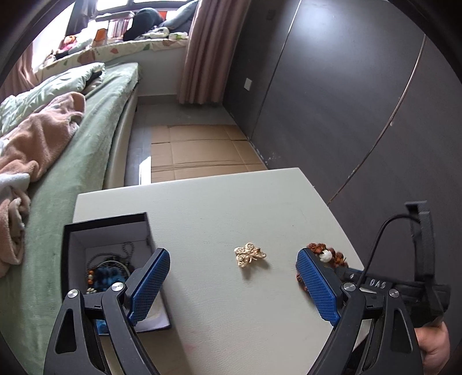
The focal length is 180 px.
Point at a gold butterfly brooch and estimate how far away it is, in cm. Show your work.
Location: (249, 254)
Endpoints: (236, 259), (260, 248)
Apparent span = √((260 - 236)² + (259 - 248)²) = 26 px
True span ≈ 3.4 cm
Depth = focal length · true span / apparent span = 180 · 3.4 / 26 = 23.5 cm
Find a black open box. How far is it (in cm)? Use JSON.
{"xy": [106, 230], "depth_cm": 15.6}
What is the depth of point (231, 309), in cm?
17.4
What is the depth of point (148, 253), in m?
0.189
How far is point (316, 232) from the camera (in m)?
0.270
